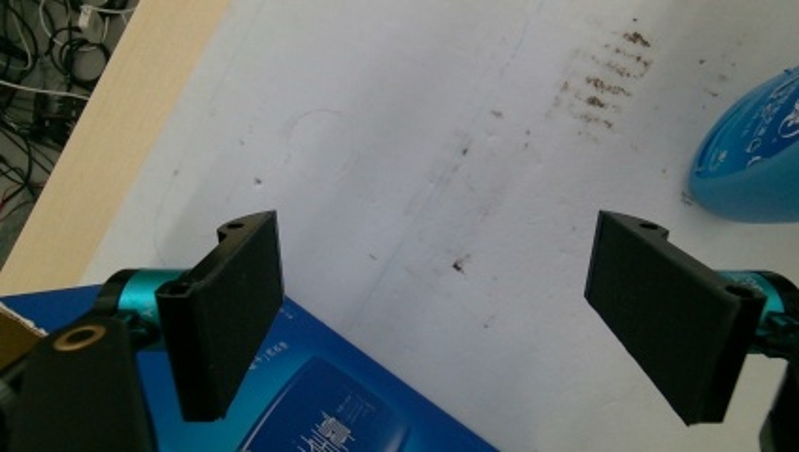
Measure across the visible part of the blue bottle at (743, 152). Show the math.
Physical span ~ 6.9 cm
Edges: (743, 98), (743, 221)
Apparent span = 221 - 98 = 123 px
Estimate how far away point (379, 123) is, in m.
0.28
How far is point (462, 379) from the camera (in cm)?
26.9
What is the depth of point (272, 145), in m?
0.30
